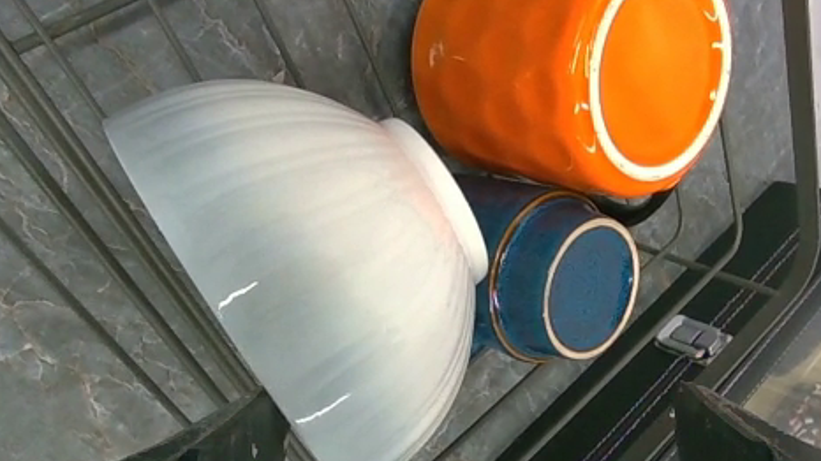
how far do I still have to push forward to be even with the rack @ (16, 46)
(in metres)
0.107 m

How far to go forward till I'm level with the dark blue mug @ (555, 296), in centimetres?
6.8 cm

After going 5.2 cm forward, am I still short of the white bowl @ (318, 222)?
no

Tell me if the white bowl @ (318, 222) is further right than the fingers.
no

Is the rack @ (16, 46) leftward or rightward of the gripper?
left

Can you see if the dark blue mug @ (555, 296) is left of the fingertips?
no

